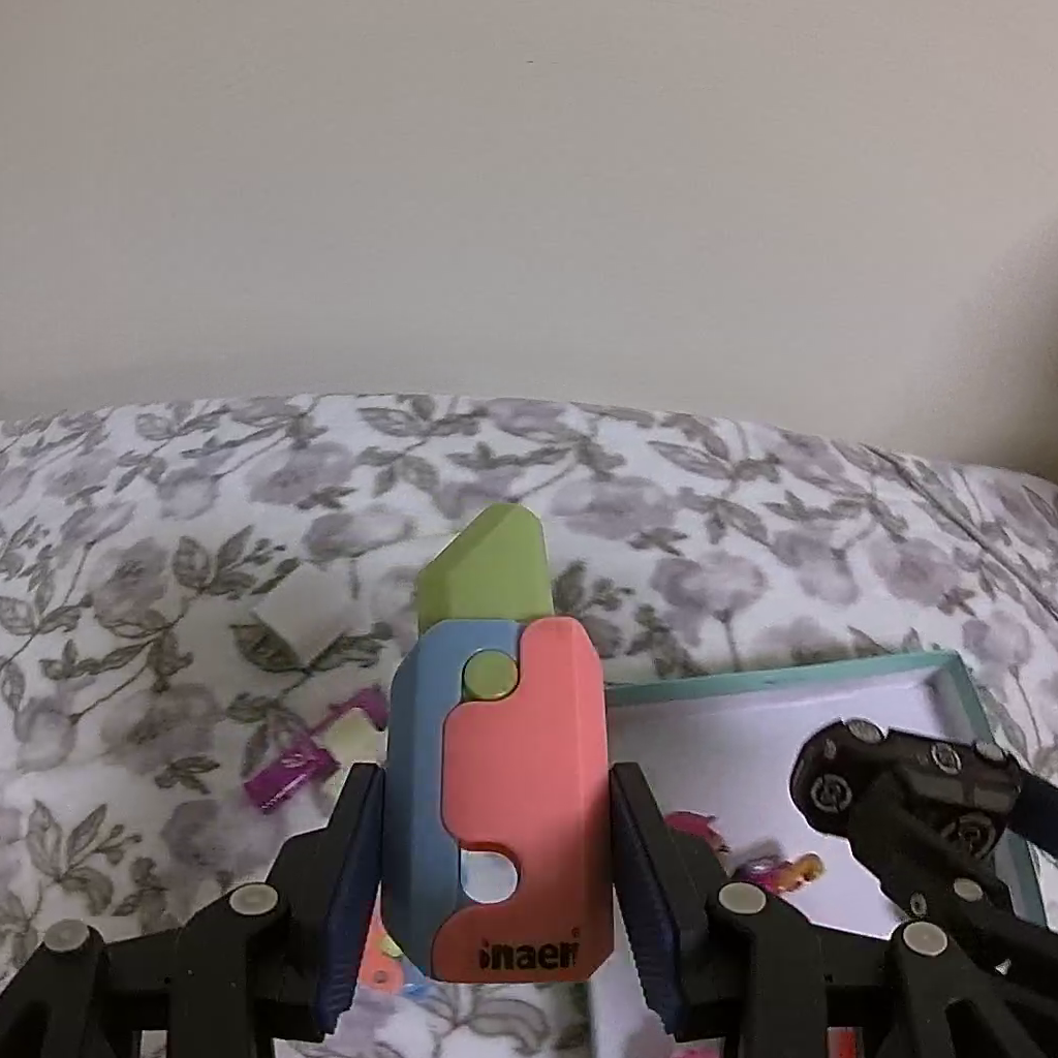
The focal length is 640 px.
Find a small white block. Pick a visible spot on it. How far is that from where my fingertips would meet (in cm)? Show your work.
Where the fingertips would meet: pixel (488, 782), depth ≈ 13.1 cm
Small white block: pixel (311, 610), depth ≈ 34.8 cm
Forward = object depth − fingertip depth = 34.8 − 13.1 = 21.7 cm
Right of the fingertips ≈ -10.0 cm
Down from the fingertips ≈ -3.9 cm
Total distance = √(forward² + right² + down²) = √(21.7² + (-10.0)² + (-3.9)²) = 24.2 cm
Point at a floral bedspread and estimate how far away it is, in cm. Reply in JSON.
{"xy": [18, 703], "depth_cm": 31.4}
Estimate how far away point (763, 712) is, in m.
0.298
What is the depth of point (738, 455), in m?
0.416
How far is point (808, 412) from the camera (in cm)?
43.6
